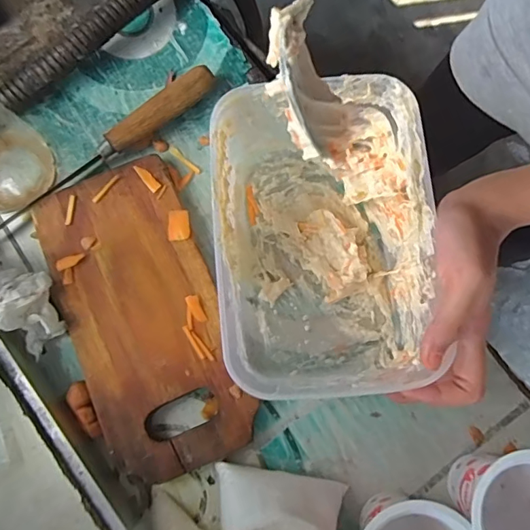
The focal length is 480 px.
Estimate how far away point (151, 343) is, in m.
0.348
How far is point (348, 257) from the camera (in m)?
0.280
